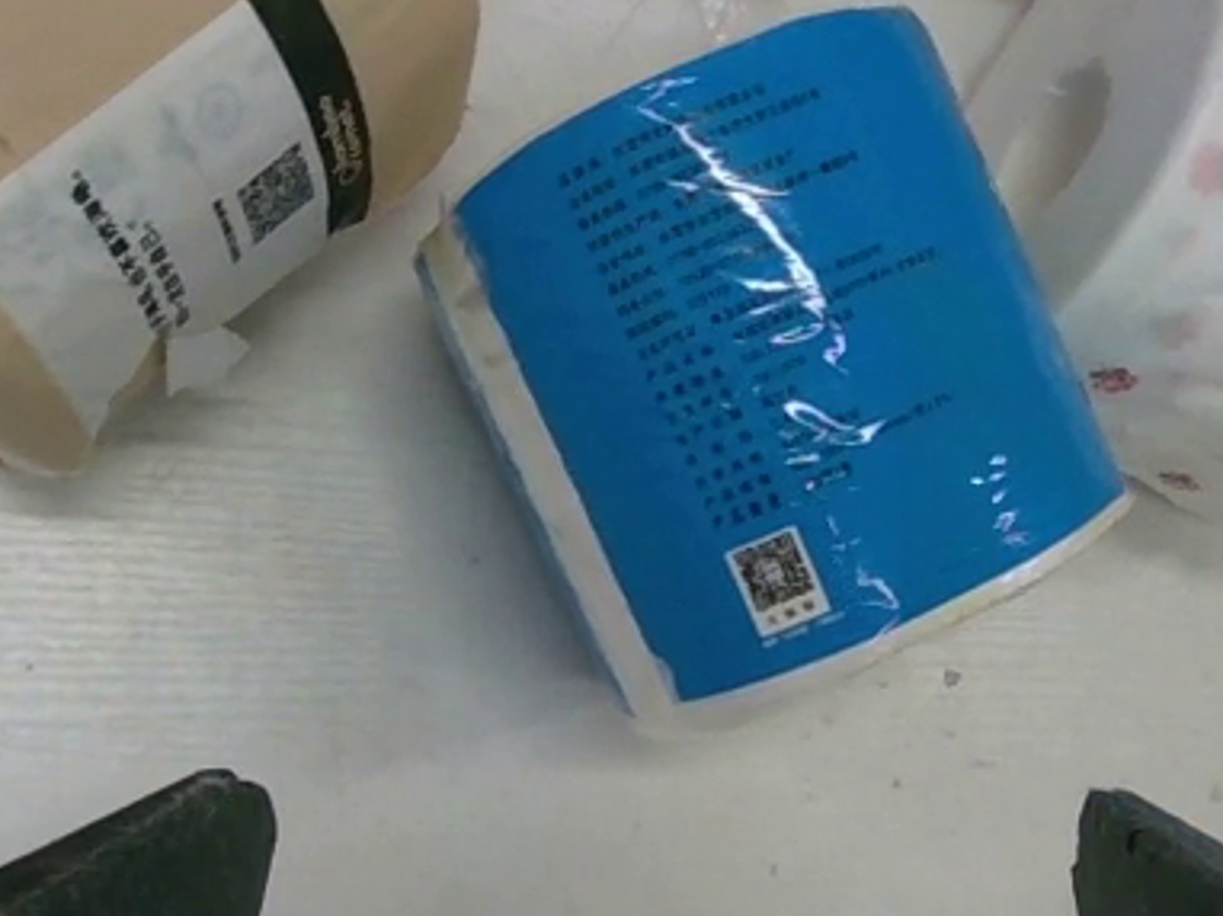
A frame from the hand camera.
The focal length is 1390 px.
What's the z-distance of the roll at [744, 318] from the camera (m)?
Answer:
0.226
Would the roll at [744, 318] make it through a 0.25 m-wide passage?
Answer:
yep
